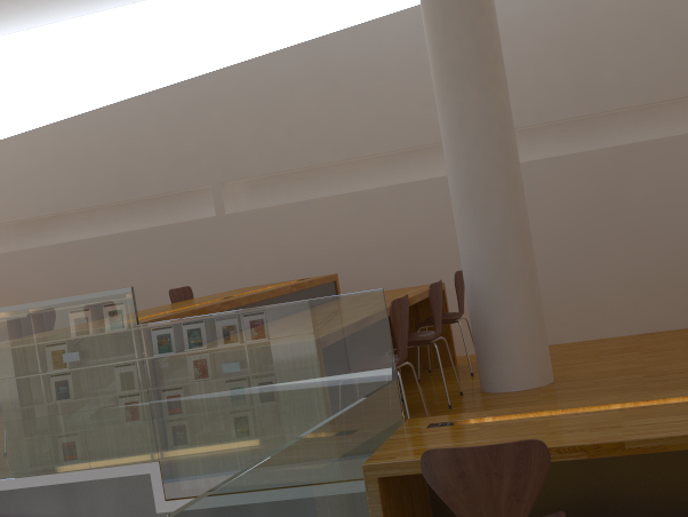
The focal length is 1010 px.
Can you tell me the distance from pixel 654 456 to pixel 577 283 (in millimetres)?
3753

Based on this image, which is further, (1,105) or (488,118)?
(1,105)

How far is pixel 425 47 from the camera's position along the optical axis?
775 centimetres

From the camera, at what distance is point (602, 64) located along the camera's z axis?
7417 mm

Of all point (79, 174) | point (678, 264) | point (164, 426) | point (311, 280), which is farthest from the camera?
point (79, 174)

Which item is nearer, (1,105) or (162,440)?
(162,440)

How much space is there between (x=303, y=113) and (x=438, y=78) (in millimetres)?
2303

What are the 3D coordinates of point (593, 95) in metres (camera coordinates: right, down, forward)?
(1.82, -1.19, 7.45)

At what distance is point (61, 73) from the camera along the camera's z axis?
8712 mm

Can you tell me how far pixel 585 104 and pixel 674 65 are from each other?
66 cm

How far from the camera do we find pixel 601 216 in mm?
7474

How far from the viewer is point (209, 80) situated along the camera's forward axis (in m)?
8.22

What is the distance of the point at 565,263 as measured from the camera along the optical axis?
756 centimetres

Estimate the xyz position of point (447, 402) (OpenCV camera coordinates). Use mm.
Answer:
(590, 820, 5804)

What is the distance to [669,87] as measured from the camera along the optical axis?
7.31 meters

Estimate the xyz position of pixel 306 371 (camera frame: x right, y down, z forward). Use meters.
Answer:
(-0.16, 0.47, 4.24)

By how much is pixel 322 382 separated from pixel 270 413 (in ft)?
0.87

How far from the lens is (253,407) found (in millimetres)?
4289

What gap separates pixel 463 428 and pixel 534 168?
13.6 ft

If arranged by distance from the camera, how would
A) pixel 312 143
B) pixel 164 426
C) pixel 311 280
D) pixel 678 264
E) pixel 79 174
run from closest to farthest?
pixel 164 426
pixel 311 280
pixel 678 264
pixel 312 143
pixel 79 174

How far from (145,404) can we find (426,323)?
9.09 feet

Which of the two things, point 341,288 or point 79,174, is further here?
point 79,174

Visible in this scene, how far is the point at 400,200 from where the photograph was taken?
786 centimetres
